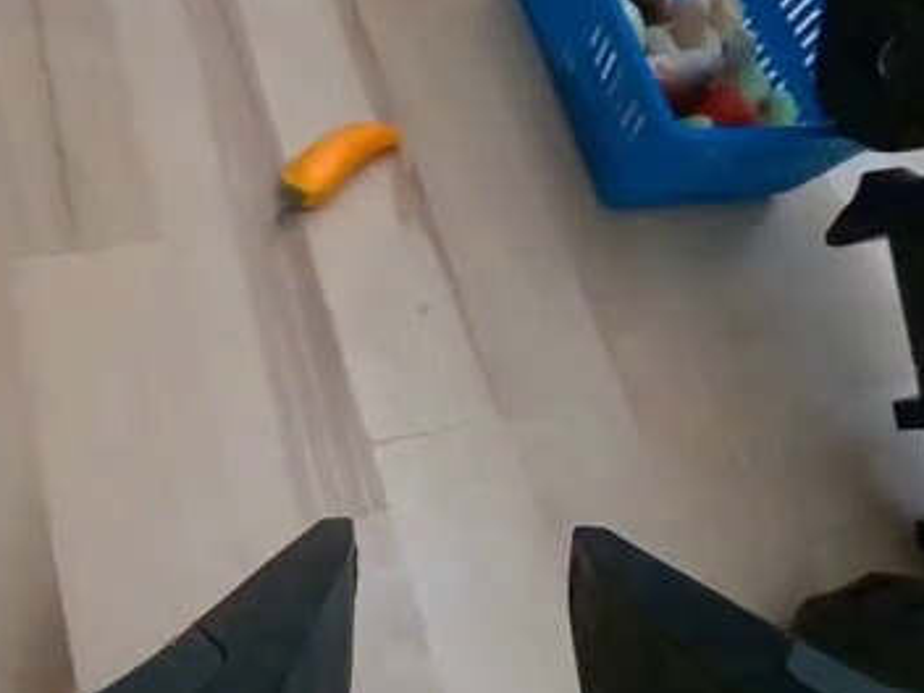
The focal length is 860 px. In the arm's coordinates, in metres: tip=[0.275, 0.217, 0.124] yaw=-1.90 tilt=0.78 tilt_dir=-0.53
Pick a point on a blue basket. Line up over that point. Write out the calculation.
Blue basket: at (662, 164)
Where the gripper would land: (332, 669)
Error right in the picture ~ 0.106 m
Error up in the picture ~ 0.168 m
Picture right, in the arm's axes = (cos(yaw), sin(yaw)) = (cos(-1.90), sin(-1.90)) = (-0.323, -0.946)
Picture up, in the arm's axes = (-sin(yaw), cos(yaw)) = (0.946, -0.323)
Move = error right * picture right + error up * picture up = 0.106 * (-0.323, -0.946) + 0.168 * (0.946, -0.323) = (0.125, -0.155) m
Goal = tip + move = (0.275, 0.217) + (0.125, -0.155) = (0.400, 0.062) m
Length of the move = sqrt(0.125**2 + (-0.155)**2) = 0.199 m
Already lined up (within 0.02 m)? 0.199 >= 0.02, so no
